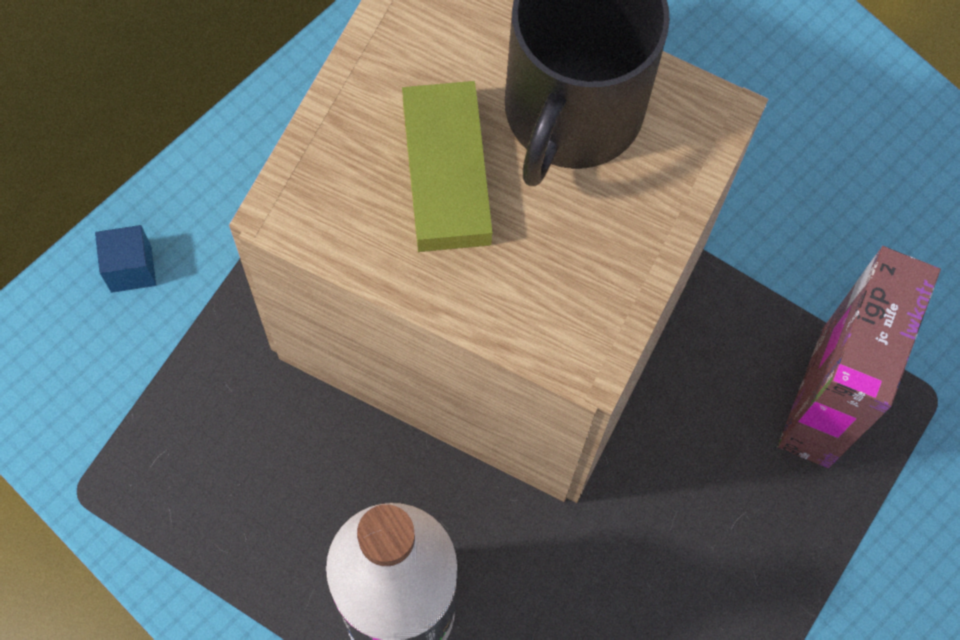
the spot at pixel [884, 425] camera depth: 123.3 centimeters.
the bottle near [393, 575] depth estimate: 94.0 centimeters.
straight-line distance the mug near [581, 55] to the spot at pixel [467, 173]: 10.8 centimeters.
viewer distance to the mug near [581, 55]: 102.5 centimeters.
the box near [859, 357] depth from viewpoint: 105.9 centimeters.
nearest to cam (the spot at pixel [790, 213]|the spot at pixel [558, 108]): The spot at pixel [558, 108].
